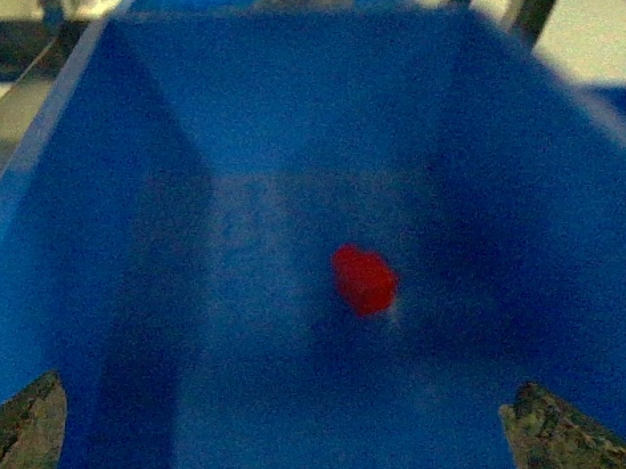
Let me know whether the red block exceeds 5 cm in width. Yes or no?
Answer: yes
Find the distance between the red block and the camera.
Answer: 42.2 cm
